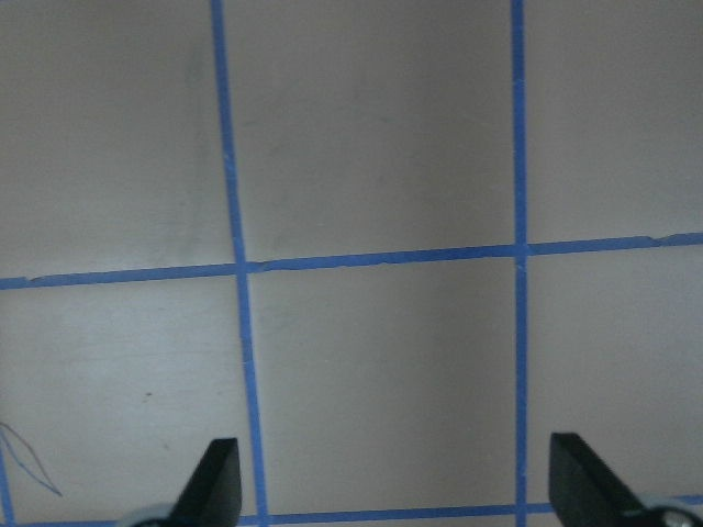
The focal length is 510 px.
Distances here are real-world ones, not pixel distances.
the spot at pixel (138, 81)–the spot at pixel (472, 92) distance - 27.2 centimeters
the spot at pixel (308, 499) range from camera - 47.5 centimeters
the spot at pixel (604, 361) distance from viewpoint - 44.5 centimeters
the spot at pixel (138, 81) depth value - 41.8 centimeters
